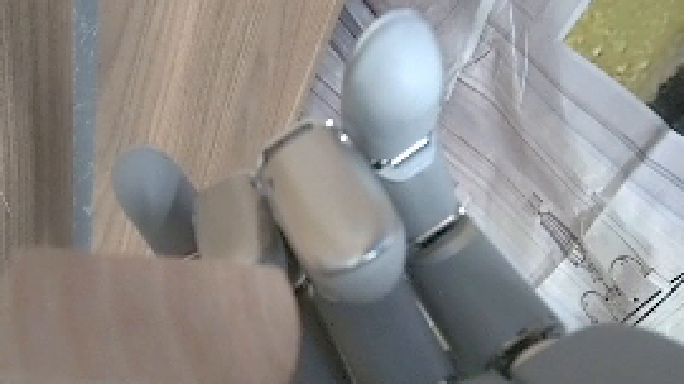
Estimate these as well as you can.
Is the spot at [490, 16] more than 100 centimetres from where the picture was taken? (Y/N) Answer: N
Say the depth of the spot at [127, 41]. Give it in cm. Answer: approximately 41.1 centimetres
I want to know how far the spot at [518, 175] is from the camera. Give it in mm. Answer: approximately 508 millimetres
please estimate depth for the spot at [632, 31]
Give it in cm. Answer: approximately 41.4 centimetres
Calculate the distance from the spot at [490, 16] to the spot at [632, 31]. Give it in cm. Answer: approximately 10.6 centimetres
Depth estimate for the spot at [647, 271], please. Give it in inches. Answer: approximately 17.3 inches
